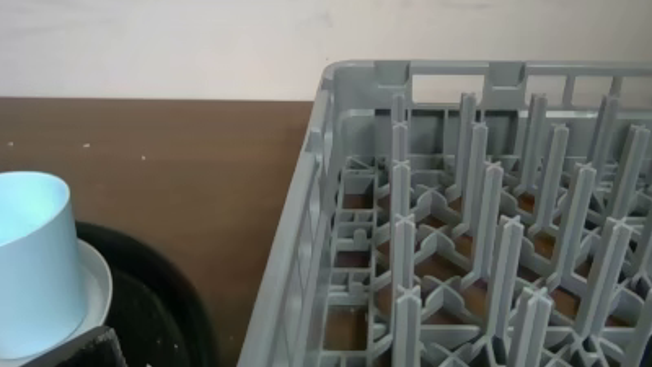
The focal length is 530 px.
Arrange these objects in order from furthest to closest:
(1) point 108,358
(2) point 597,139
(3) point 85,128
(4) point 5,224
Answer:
(3) point 85,128, (2) point 597,139, (4) point 5,224, (1) point 108,358

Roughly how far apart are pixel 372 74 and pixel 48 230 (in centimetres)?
26.3

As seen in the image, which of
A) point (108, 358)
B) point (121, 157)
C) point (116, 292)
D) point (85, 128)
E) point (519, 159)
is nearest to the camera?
point (108, 358)

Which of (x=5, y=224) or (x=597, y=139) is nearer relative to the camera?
(x=5, y=224)

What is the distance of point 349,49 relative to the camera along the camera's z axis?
598mm

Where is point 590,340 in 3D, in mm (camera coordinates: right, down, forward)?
(147, 87, 284)

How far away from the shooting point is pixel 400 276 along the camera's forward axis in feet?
0.92

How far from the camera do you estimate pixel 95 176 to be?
504 mm

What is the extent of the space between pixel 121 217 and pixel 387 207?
0.710 feet

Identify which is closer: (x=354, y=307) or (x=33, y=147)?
(x=354, y=307)

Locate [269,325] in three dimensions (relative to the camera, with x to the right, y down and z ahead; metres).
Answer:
(-0.020, 0.052, 0.199)

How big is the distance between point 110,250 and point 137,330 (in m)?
0.07

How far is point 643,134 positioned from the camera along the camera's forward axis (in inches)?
13.95

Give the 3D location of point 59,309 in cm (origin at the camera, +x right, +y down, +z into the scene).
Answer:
(-14.4, 6.8, 30.4)

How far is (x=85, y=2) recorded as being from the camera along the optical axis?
607 millimetres

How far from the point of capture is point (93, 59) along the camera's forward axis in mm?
643

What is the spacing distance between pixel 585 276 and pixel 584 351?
0.254ft

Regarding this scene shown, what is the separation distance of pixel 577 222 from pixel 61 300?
0.991ft

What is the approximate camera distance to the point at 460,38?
0.57 m

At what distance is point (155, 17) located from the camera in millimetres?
606

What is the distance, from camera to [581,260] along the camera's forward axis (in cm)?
34.7

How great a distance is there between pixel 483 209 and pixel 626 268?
0.11 meters
